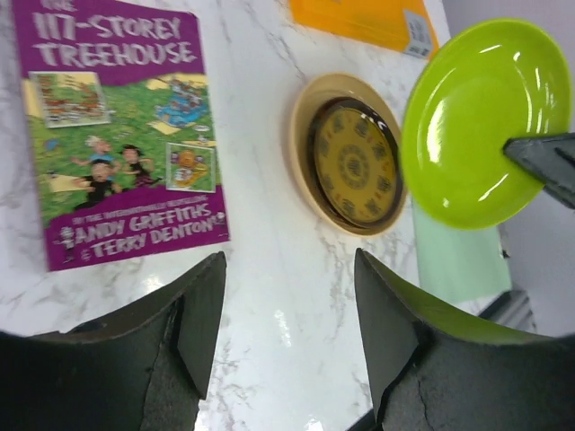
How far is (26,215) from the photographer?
0.769 ft

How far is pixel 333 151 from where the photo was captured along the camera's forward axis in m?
0.402

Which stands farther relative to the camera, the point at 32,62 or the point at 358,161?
the point at 358,161

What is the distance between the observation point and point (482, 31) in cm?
23.1

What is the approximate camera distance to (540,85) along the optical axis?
25.9 centimetres

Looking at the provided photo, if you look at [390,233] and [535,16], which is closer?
[390,233]

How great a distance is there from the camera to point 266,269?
0.346m

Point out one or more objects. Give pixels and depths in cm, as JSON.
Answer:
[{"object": "pale-yellow plate", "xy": [301, 135], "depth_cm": 37.3}, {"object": "brown-and-yellow patterned plate", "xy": [355, 162], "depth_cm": 42.3}]

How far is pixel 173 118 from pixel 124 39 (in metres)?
0.068

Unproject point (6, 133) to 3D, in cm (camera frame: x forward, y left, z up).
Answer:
(23.4, 19.2, 5.6)

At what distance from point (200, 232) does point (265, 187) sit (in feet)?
0.327

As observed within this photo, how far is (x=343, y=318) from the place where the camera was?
40.1cm

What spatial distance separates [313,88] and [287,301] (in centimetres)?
23.2

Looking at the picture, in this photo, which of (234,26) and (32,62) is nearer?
(32,62)

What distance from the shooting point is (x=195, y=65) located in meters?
0.295

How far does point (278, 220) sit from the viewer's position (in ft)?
1.193

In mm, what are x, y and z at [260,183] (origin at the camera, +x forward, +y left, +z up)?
(355, 33, 33)

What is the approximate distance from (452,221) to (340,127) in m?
0.193
